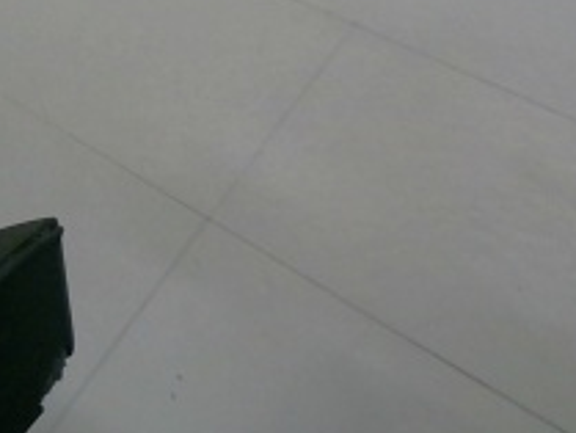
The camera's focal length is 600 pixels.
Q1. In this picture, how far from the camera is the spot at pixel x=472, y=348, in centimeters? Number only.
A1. 17

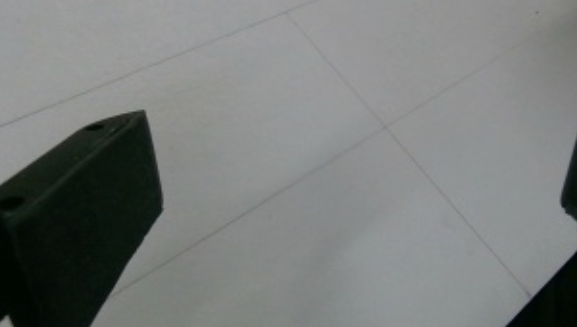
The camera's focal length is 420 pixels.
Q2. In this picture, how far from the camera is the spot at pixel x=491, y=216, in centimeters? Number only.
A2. 20

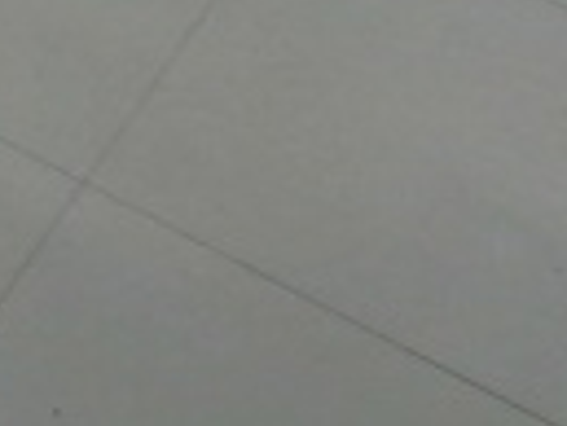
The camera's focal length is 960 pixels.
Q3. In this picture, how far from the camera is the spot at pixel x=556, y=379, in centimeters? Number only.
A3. 19

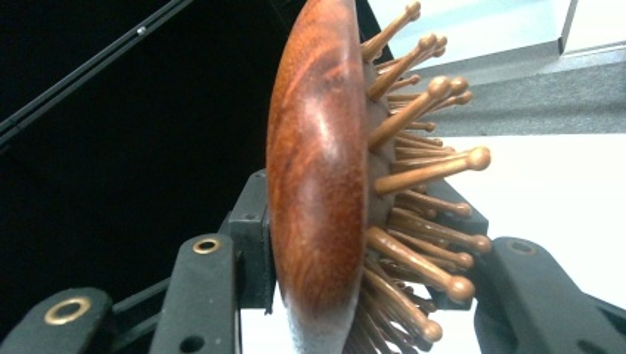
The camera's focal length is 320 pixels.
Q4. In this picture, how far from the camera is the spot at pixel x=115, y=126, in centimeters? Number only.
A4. 102

